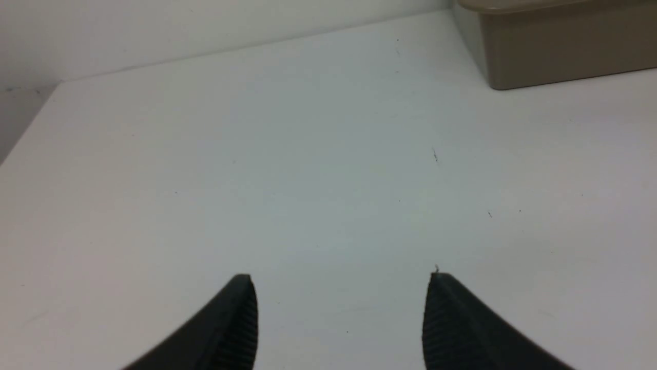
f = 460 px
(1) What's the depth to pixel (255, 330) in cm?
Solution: 11.4 centimeters.
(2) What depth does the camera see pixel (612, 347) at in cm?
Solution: 23.3 centimeters.
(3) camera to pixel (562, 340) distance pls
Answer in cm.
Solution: 24.0 centimeters.
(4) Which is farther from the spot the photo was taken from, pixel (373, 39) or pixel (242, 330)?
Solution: Pixel (373, 39).
